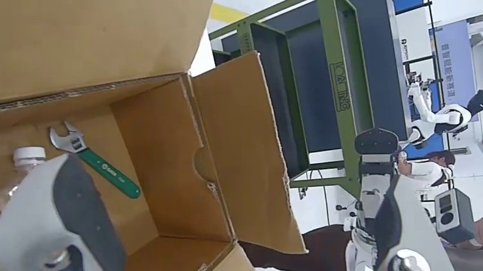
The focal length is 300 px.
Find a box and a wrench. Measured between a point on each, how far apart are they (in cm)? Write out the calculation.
Box: pixel (7, 4), depth ≈ 16.6 cm
Wrench: pixel (102, 163), depth ≈ 41.1 cm
Difference across the image ≈ 10.8 cm
Depth difference = 41.1 - 16.6 = 24.5 cm
Total distance = √(difference across the image² + depth difference²) = √(10.8² + 24.5²) = 26.8 cm
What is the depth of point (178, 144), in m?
0.393
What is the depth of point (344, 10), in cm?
116.5
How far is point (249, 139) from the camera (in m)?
0.345
